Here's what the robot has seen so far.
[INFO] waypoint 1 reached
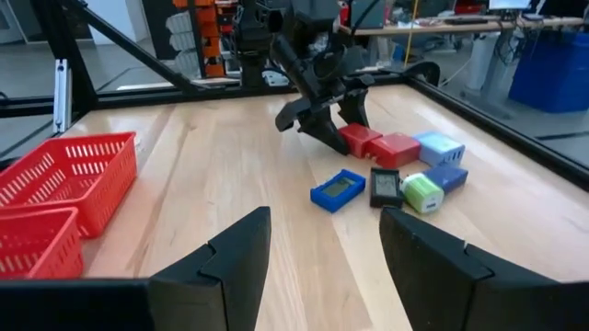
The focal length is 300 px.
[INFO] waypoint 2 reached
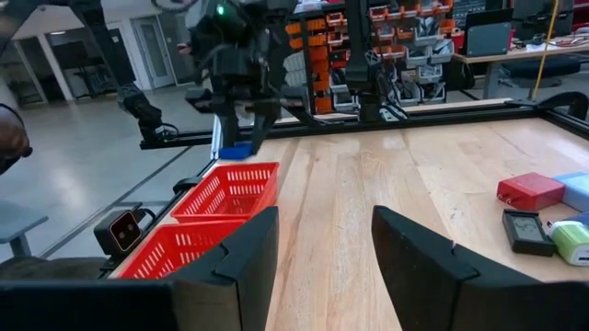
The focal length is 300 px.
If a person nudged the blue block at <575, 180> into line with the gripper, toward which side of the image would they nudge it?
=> left
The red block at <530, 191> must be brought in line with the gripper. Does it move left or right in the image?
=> left
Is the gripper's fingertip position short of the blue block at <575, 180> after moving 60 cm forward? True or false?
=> false
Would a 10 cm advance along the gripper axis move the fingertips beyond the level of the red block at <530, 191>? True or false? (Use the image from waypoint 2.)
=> false
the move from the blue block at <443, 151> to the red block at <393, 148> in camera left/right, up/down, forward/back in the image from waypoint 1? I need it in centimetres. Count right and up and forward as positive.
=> (-6.0, 0.4, 1.2)
